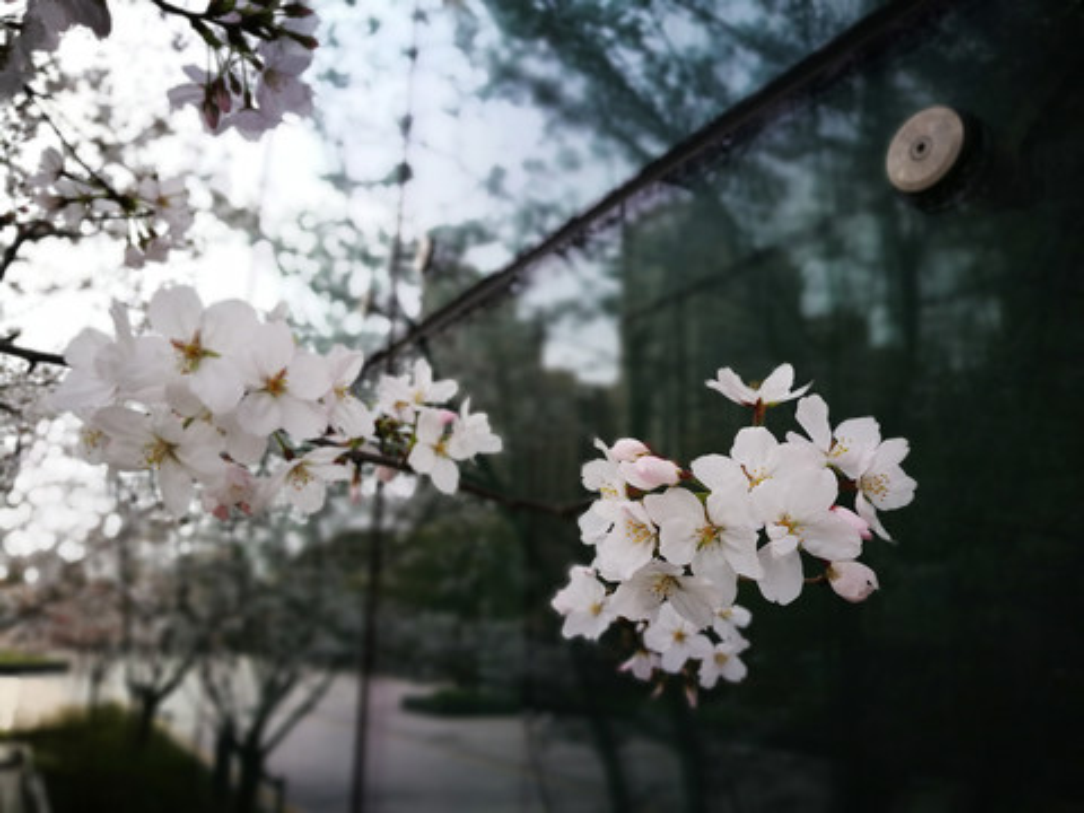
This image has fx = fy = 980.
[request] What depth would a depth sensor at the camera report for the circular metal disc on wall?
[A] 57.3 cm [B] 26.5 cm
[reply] A
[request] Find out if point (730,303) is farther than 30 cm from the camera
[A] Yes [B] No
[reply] A
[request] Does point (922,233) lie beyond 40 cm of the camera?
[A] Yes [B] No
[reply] A
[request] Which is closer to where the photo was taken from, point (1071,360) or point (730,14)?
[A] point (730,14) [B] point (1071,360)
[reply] B
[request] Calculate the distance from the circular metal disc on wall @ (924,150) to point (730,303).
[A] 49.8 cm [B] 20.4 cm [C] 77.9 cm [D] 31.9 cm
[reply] B
